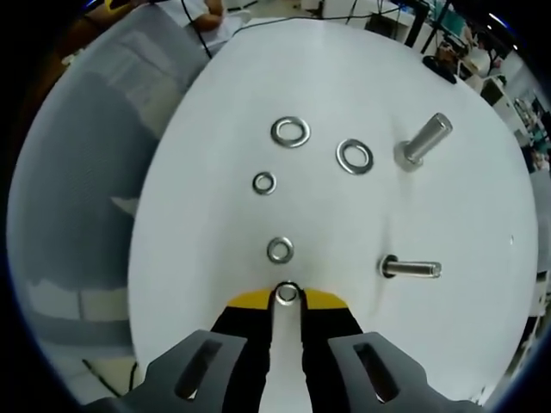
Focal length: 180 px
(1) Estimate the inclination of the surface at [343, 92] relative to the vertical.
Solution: 90°
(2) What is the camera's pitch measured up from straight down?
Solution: 15°
